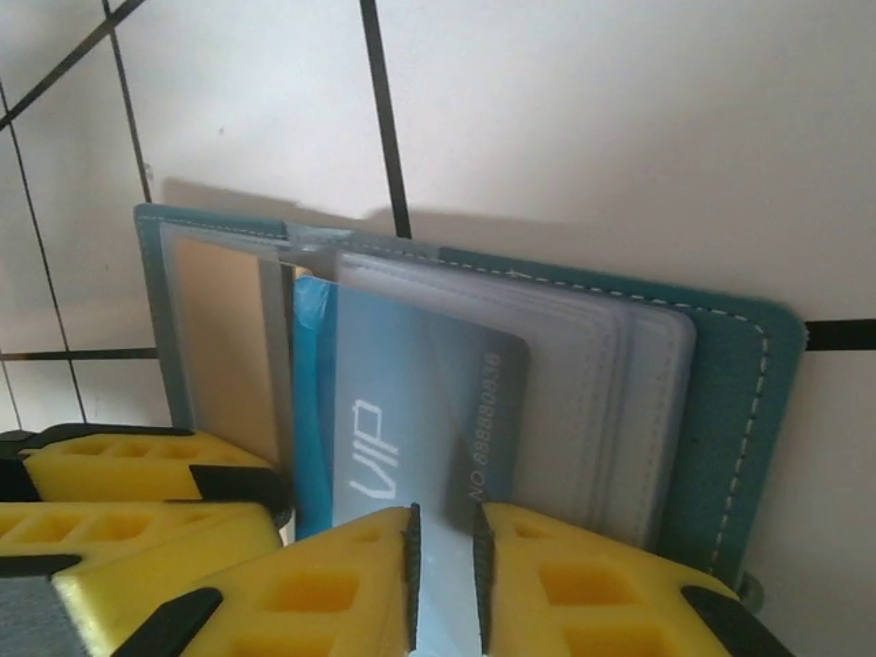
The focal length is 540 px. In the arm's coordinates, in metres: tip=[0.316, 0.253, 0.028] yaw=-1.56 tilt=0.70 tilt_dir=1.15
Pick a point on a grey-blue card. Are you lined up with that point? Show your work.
Grey-blue card: pixel (424, 398)
Spot straight below the gripper: (465, 522)
Error right in the picture ~ -0.008 m
Error up in the picture ~ 0.022 m
Picture right, in the arm's axes = (cos(yaw), sin(yaw)) = (cos(-1.56), sin(-1.56)) = (0.011, -1.000)
Picture up, in the arm's axes = (-sin(yaw), cos(yaw)) = (1.000, 0.011)
Move = error right * picture right + error up * picture up = -0.008 * (0.011, -1.000) + 0.022 * (1.000, 0.011) = (0.022, 0.008) m
New position = tip + move = (0.316, 0.253) + (0.022, 0.008) = (0.338, 0.261) m
Distance to move = sqrt(0.022**2 + 0.008**2) = 0.023 m
Lined up (within 0.02 m)? 0.023 >= 0.02, so no
